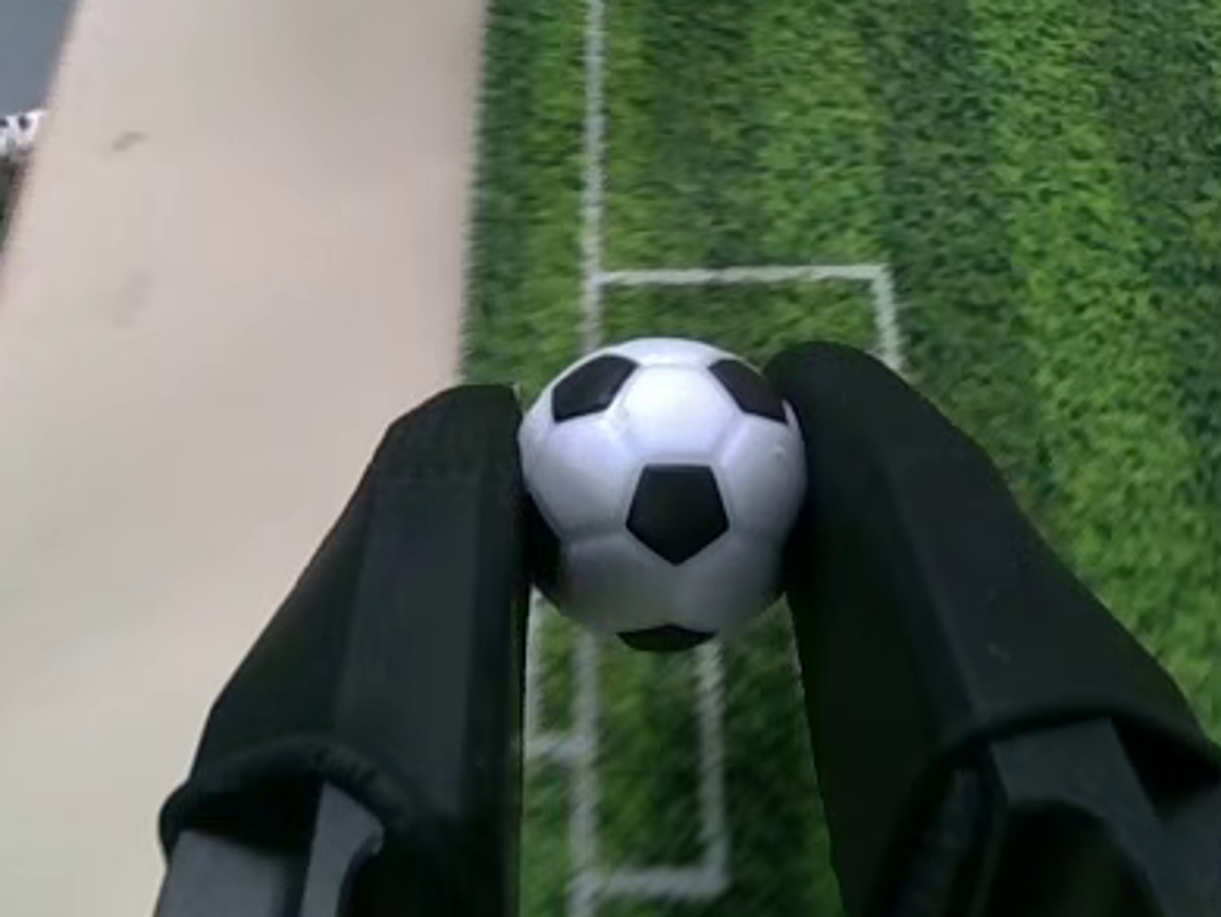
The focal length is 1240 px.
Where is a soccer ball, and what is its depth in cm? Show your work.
Pixel: (668, 489)
Opposite edges: (645, 339), (693, 645)
Size in pixels = √((693 − 645)² + (645 − 339)²) = 310 px
Actual size ≈ 2.2 cm
Depth = focal length × actual size / size in pixels = 1240 × 2.2 / 310 = 8.8 cm
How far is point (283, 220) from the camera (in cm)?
14.5
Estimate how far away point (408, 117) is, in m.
0.15
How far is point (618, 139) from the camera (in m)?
0.14
